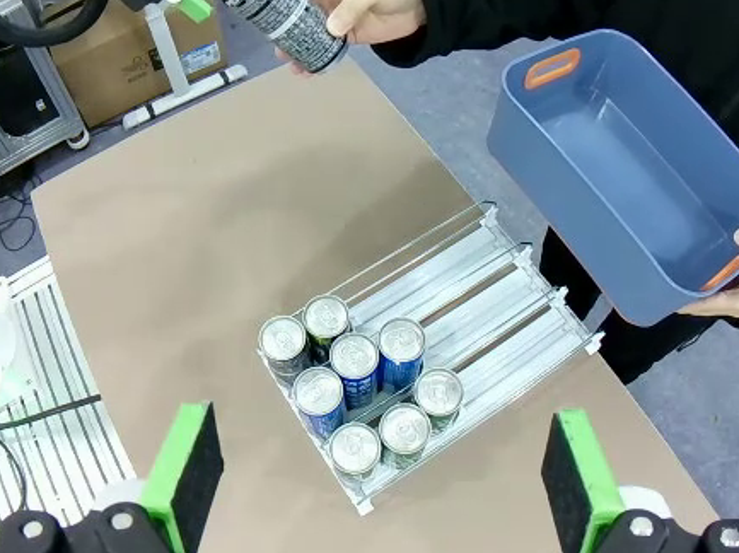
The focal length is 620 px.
### How far apart are the dispenser at <485, 277> and the spot at <197, 38> in real space, point to point, in inches? Return JSON.
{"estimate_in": 63.8}

### Measured from the camera, is the spot at <335, 0> farther than the spot at <425, 282>? Return JSON.
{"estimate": false}

### At what distance from the camera does the spot at <197, 38> appear, in inches? Return JSON.
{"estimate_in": 78.2}

### Range to the spot at <738, 461>, in inches? Return JSON.
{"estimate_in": 62.3}

### What is the distance between the spot at <335, 0> and the spot at <425, 282>, measured point to point, in inches? Return JSON.
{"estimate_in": 15.9}

### Say the depth of the dispenser at <485, 277>. [inches] Return JSON.
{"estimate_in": 32.5}

